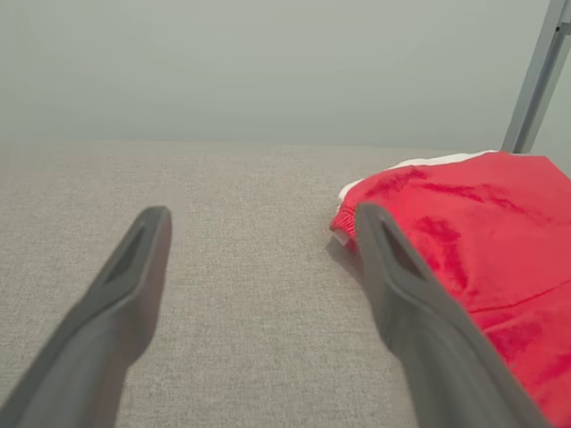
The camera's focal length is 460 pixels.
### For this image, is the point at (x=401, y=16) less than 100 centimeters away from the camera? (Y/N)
Y

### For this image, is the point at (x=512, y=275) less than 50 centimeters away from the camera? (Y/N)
Y

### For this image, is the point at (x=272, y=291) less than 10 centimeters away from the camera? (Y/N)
N

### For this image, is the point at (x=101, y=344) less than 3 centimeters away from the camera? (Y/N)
N

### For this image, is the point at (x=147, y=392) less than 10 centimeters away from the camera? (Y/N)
N

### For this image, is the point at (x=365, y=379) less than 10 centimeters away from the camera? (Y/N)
N

